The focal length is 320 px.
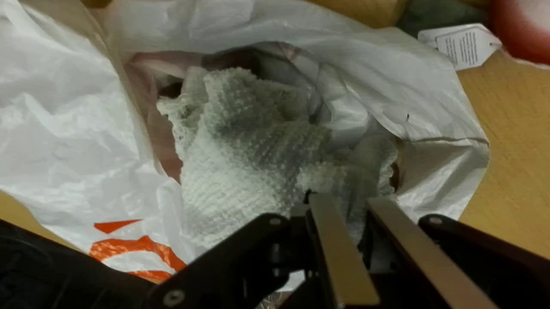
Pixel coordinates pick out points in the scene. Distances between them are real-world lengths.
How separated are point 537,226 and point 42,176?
51.2 centimetres

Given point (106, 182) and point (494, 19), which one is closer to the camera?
point (494, 19)

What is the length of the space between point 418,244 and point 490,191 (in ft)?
1.052

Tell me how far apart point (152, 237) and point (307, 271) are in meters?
0.199

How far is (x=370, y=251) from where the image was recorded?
134 millimetres

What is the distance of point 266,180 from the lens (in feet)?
0.534

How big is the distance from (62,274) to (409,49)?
319.4 cm

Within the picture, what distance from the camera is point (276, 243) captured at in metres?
0.112

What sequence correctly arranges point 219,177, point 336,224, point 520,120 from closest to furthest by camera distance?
point 336,224
point 219,177
point 520,120

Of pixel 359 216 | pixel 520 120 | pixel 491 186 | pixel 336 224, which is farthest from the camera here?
pixel 491 186

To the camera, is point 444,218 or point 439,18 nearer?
point 444,218

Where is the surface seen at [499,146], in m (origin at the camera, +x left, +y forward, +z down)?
(-0.219, 0.309, -0.009)

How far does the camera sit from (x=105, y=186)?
228mm

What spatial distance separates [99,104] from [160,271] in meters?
0.176

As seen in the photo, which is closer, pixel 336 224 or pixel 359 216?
pixel 336 224

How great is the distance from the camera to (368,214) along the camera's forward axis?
0.132 m

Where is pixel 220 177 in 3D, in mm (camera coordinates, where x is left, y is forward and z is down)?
(30, 170, 12)

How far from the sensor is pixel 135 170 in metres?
0.225

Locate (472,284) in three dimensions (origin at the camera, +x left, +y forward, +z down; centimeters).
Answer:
(-4.9, 7.8, 3.2)

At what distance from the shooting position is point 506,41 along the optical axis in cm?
19.9

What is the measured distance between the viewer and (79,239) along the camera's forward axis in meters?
0.271

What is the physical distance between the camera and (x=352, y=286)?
0.077m

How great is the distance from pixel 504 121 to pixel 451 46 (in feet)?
0.368
